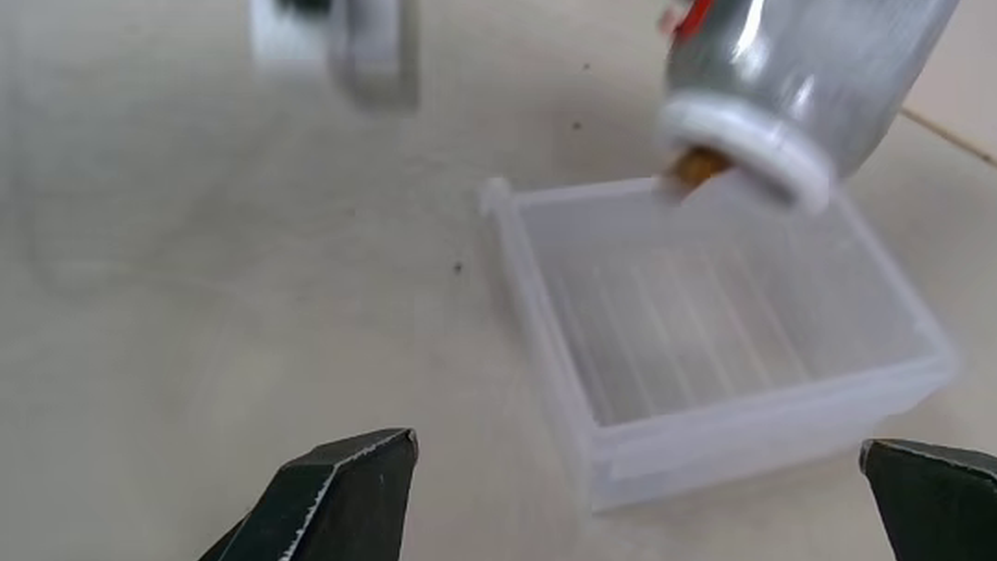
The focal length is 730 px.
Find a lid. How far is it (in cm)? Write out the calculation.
Position in the image: (759, 139)
Edges: (666, 103), (835, 183)
Apparent size = sqrt((835 - 666)^2 + (183 - 103)^2) = 187 px
Actual size: about 3.7 cm
Depth = focal length * actual size / apparent size = 730 * 3.7 / 187 = 14.4 cm
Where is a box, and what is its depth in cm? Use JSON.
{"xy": [716, 337], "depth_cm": 23.5}
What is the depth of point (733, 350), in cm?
23.4
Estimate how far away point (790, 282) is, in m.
0.25
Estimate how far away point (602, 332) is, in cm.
23.0
